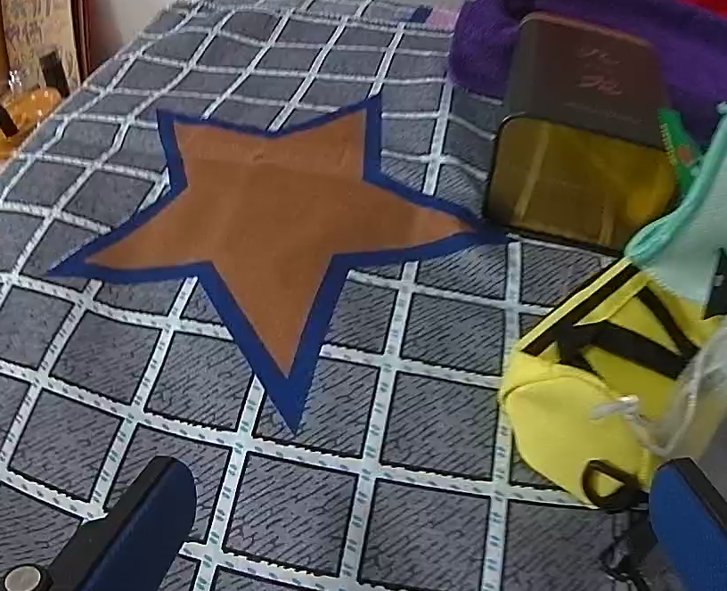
more remote of the spot at (347, 444) and the yellow pouch located at (588, 391): spot at (347, 444)
camera proximity the spot at (299, 317) vs the checked cloth located at (345, 489): checked cloth located at (345, 489)
the spot at (577, 430) depth value (centimetres): 15.3
